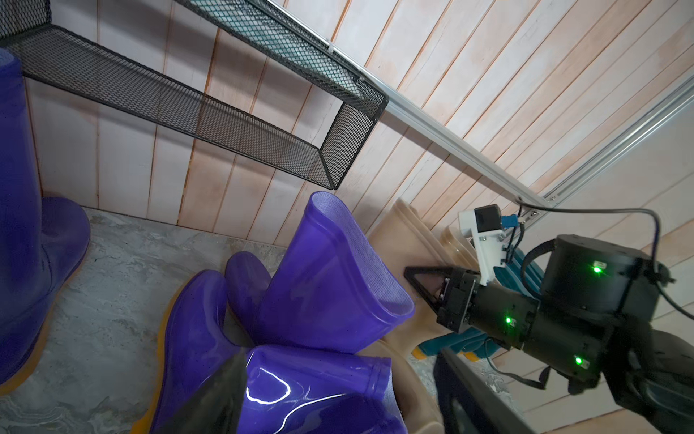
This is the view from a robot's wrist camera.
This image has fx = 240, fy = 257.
What's the approach distance from the fingertips to the boot at pixel <333, 300>? Roughly is fine. Reply in plain English.

About 12 cm, forward only.

